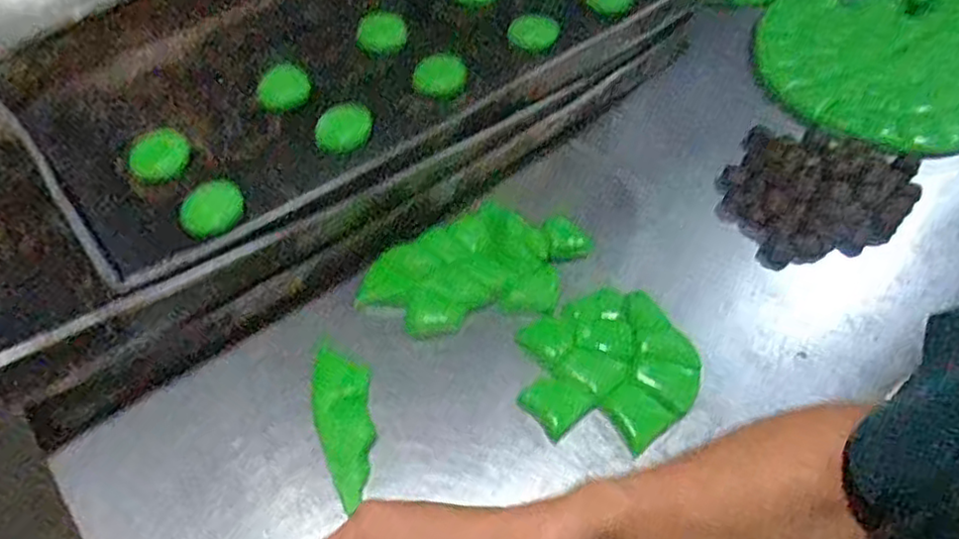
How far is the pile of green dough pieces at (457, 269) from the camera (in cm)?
64.4
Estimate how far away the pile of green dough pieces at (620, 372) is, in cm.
59.1
